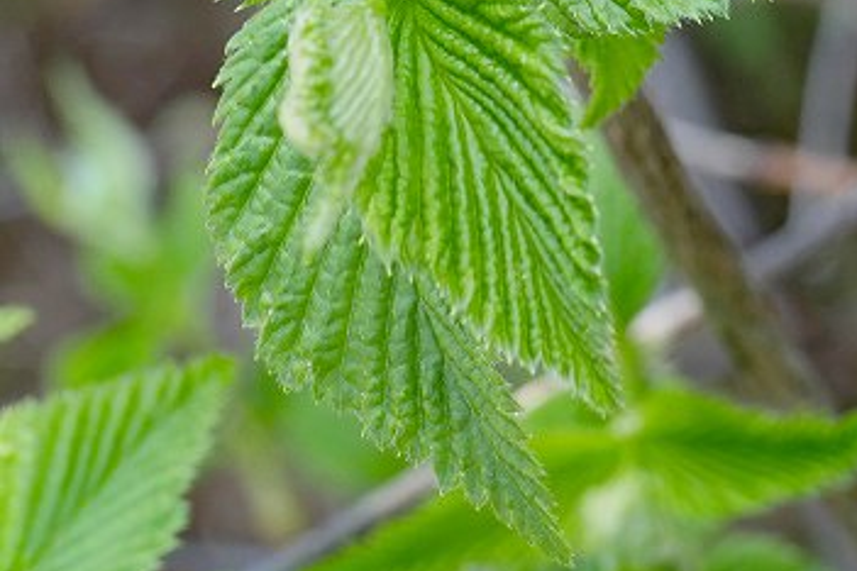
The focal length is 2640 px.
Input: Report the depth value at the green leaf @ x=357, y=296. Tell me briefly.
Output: Maybe 25cm.
